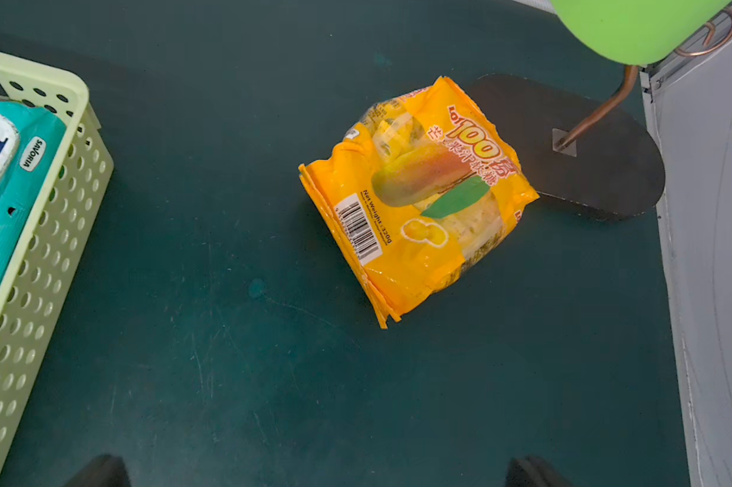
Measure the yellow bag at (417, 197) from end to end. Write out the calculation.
True size ≈ 14.2 cm
Edges: (361, 119), (468, 266)
Size in the image = √((468 − 361)² + (266 − 119)²) = 182 px
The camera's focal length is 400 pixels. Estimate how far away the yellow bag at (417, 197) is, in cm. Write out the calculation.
Depth = focal length × true size / size in the image = 400 × 14.2 / 182 = 31.2 cm
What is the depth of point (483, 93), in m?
0.405
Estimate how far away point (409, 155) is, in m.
0.331
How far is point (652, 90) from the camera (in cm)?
51.6
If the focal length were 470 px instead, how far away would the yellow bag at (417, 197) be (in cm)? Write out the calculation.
Depth = focal length × true size / size in the image = 470 × 14.2 / 182 = 36.7 cm
